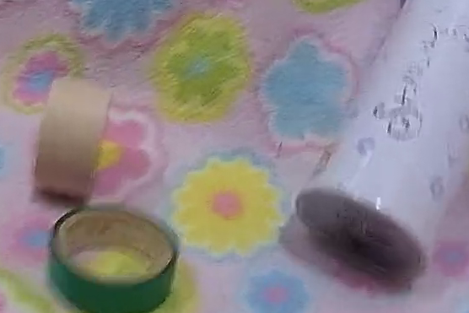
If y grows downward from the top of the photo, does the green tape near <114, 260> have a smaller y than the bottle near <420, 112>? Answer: no
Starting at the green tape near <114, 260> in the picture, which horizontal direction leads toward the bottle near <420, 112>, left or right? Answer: right
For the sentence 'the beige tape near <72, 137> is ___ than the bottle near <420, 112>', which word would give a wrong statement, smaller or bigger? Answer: bigger
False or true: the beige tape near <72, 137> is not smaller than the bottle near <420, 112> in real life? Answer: false
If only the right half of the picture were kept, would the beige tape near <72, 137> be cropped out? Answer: yes
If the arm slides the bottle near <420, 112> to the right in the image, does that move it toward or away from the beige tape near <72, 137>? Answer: away from
